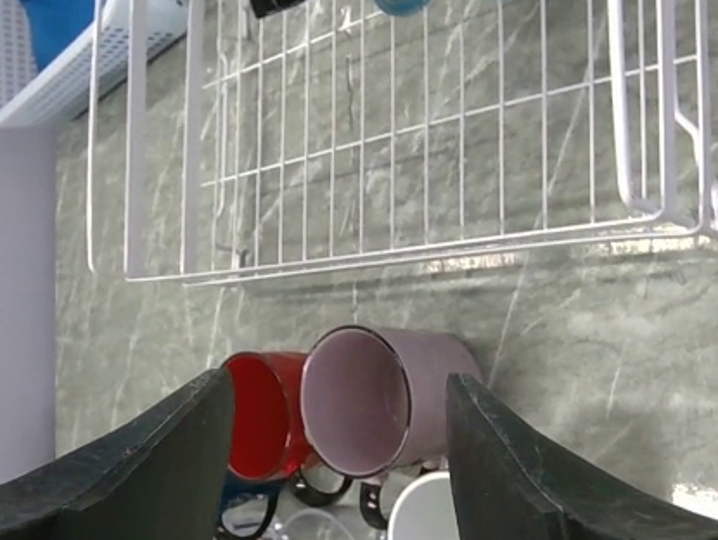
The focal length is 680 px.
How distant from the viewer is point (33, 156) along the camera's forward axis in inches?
35.50

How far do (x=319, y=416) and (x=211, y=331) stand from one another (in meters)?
0.24

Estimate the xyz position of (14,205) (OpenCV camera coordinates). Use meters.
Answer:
(-0.444, -0.083, 0.876)

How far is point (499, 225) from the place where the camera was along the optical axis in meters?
0.44

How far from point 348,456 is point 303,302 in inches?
6.82

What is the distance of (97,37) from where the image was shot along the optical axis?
0.59 metres

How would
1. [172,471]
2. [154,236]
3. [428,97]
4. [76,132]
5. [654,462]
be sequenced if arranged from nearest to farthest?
[172,471] < [654,462] < [428,97] < [154,236] < [76,132]

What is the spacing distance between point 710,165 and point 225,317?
416 millimetres

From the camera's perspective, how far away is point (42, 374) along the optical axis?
880mm

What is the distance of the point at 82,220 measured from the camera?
0.81 meters

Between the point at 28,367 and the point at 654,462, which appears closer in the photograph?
the point at 654,462

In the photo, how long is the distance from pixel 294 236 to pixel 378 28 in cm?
17.4

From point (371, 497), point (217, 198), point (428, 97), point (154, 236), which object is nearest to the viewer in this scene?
point (371, 497)

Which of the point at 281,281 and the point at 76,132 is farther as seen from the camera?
the point at 76,132

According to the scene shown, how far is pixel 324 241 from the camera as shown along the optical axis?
54.1 cm

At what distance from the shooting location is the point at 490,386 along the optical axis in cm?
43.3

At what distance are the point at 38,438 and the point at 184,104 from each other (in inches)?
19.27

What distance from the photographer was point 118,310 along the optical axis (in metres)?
0.74

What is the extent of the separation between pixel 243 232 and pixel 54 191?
44.0 cm

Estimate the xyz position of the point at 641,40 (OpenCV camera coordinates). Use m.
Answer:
(0.158, -0.128, 0.386)

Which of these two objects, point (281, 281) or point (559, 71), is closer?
point (559, 71)

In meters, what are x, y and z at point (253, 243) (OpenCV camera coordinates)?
(-0.093, -0.023, 0.600)

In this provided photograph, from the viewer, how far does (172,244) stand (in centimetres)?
68.4
